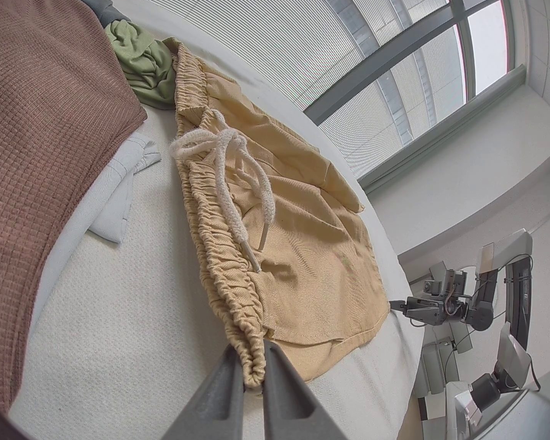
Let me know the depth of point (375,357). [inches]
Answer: Close to 9.2 inches.
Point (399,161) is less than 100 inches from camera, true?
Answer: yes
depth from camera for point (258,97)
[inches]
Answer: 17.7 inches from the camera.
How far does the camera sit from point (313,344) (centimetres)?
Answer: Estimated at 13.7 centimetres.
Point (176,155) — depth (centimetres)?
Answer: I'd estimate 10.9 centimetres.
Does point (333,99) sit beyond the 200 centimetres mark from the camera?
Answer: no
